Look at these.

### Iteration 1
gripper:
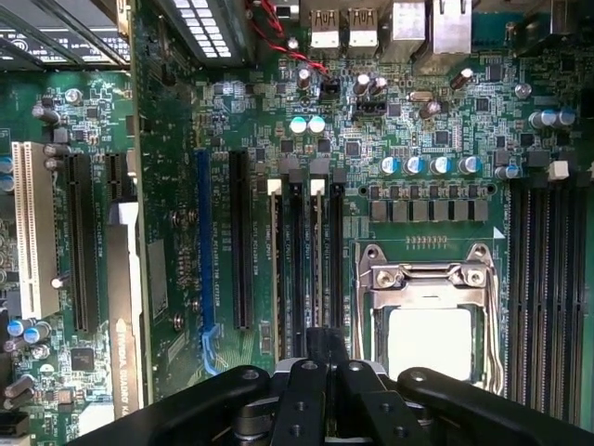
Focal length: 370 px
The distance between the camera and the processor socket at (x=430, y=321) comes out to 7 in.

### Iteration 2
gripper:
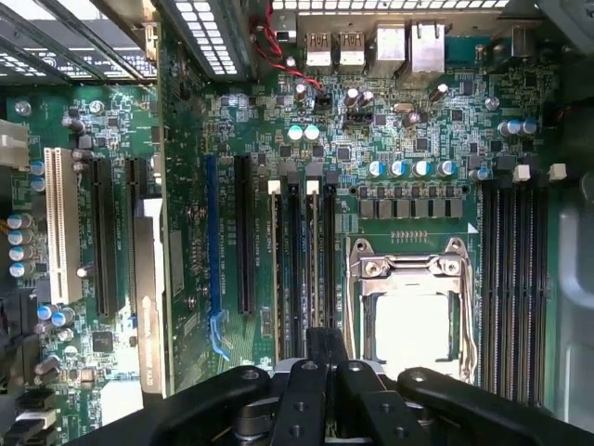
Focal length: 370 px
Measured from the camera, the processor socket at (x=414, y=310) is 8 in away.
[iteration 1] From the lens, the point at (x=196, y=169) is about 7 in away.
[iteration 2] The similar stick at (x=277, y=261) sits 8 in from the camera.
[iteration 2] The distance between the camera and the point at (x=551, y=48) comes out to 8 in.
